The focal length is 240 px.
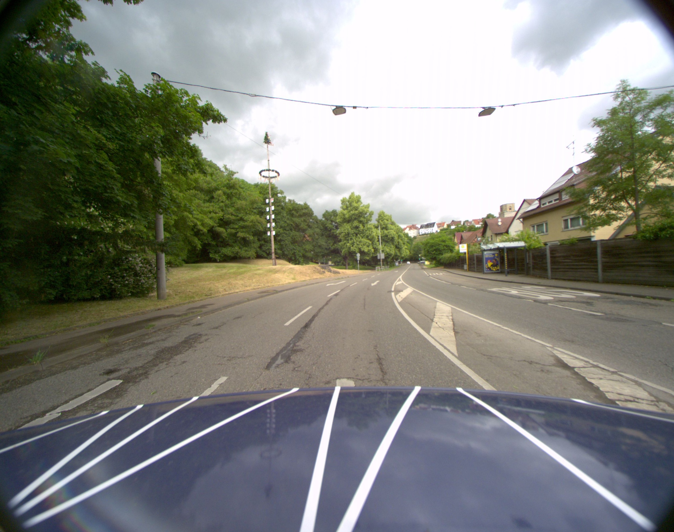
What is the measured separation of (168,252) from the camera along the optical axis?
8.52 metres

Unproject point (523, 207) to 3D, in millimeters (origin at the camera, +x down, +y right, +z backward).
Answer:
(-10326, 31277, -39941)

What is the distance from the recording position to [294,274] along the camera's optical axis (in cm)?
2508

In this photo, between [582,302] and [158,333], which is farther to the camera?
[582,302]

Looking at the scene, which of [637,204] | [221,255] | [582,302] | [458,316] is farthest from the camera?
[221,255]

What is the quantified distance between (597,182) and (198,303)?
1947cm

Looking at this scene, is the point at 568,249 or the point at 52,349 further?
the point at 568,249

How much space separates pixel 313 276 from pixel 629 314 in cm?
2261

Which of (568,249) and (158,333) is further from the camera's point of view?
(568,249)

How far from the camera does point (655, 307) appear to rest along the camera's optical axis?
7.13 metres

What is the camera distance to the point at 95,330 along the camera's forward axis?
6595 millimetres

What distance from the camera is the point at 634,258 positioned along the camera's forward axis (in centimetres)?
994

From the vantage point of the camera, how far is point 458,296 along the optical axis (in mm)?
11425

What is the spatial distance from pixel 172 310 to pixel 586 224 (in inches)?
796

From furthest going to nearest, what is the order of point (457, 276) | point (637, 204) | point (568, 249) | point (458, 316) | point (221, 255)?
1. point (221, 255)
2. point (457, 276)
3. point (568, 249)
4. point (637, 204)
5. point (458, 316)

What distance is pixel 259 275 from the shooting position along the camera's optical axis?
22.0 metres

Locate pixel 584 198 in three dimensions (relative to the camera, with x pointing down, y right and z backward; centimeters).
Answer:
(-353, 1229, -1183)

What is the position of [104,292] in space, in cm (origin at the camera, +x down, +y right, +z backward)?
(97, -940, -952)

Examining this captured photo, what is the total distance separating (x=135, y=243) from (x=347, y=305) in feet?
25.5

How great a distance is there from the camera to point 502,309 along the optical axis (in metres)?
8.21

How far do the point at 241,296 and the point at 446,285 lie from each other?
13.7 m

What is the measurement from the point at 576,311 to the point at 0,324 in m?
16.3

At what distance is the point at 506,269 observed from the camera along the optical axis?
21832 mm
